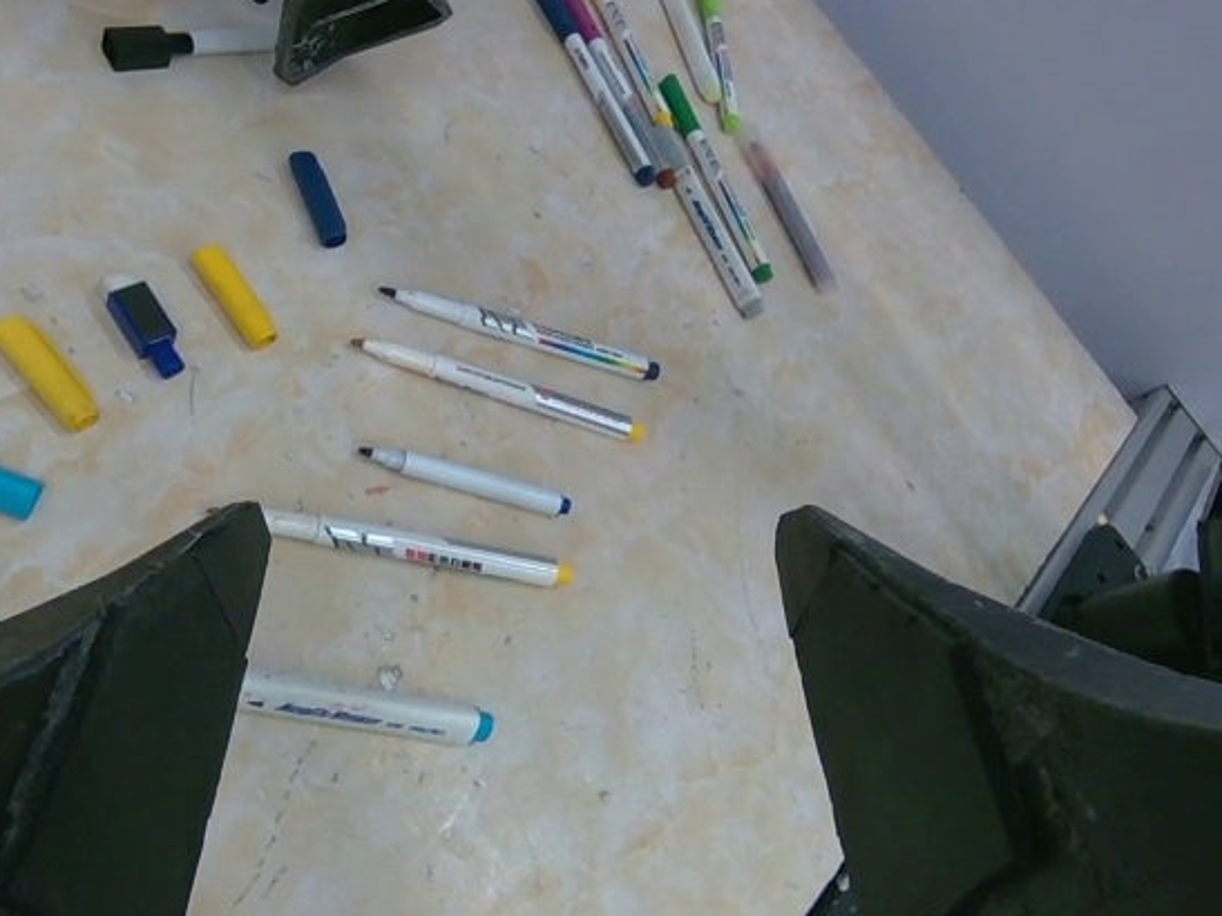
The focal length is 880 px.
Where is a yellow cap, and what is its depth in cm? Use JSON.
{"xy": [52, 376], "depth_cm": 27.5}
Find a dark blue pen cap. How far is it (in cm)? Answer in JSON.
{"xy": [548, 1], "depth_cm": 49.6}
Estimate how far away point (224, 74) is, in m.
0.373
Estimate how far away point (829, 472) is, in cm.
44.7
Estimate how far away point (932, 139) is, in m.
0.708
